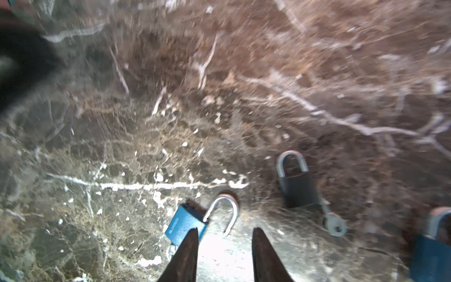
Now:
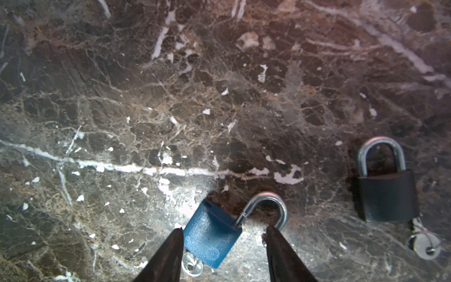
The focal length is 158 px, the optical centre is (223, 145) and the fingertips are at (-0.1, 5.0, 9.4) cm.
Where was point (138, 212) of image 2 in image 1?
[138, 218]
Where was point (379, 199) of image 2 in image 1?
[291, 191]
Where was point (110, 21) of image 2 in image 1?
[128, 96]
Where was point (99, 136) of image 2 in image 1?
[116, 166]
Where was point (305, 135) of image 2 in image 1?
[246, 154]
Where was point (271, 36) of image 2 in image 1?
[221, 96]
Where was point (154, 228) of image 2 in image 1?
[149, 230]
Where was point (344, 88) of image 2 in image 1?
[266, 123]
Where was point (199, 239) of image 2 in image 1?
[179, 234]
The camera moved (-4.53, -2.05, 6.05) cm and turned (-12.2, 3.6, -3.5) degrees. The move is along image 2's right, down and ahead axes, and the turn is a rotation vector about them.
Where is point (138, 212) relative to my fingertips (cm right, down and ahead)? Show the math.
In image 1: (138, 218)
Lens distortion: small
With the camera's turn undone = (138, 218) rotated by (12.2, -3.6, 3.5) degrees = (128, 177)
Shift in y = 177 − 212 = -35 px
Pixels from centre = 177 − 145 = 32 px
Depth = (focal length × move down − pixels from centre × move ahead) ÷ shift = (158 × (-2.05) − 32 × 6.05) ÷ (-35) = (-323.9 − 193.6) ÷ (-35) = -517.5 ÷ (-35) = 14.8 cm
Right of the camera ≈ -8.0 cm
Down from the camera ≈ 5.8 cm
From the fingertips = (right, down, depth) − fingertips = (-8.0, 5.8, 14.8) − (-0.1, 5.0, 9.4) = (-7.9, 0.8, 5.4) cm
Would the fingertips close on that exact spot? no
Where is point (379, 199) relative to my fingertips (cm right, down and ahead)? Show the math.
In image 1: (291, 191)
Lens distortion: small
With the camera's turn undone = (291, 191) rotated by (12.2, -3.6, 3.5) degrees = (275, 159)
Shift in x = 275 − 379 = -104 px
Pixels from centre = 275 − 223 = 52 px
Depth = (focal length × move right − pixels from centre × move ahead) ÷ shift = (158 × (-4.53) − 52 × 6.05) ÷ (-104) = (-715.74 − 314.6) ÷ (-104) = -1030.34 ÷ (-104) = 9.9 cm
Right of the camera ≈ 9.8 cm
Down from the camera ≈ 3.1 cm
From the fingertips = (right, down, depth) − fingertips = (9.8, 3.1, 9.9) − (-0.1, 5.0, 9.4) = (9.9, -1.9, 0.5) cm
Would the fingertips close on that exact spot? no
